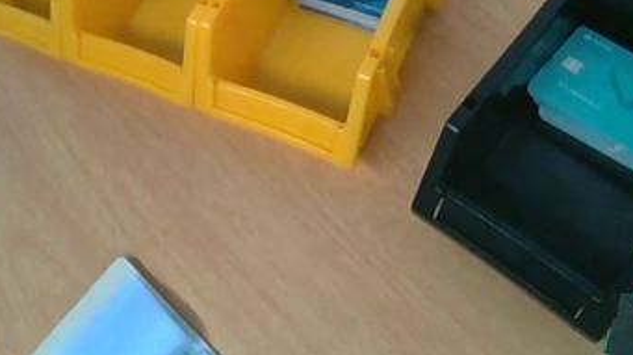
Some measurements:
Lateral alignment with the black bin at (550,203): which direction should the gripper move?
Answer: Right.
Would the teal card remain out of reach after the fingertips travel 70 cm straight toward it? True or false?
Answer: False.
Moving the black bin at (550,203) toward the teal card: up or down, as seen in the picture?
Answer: Up.
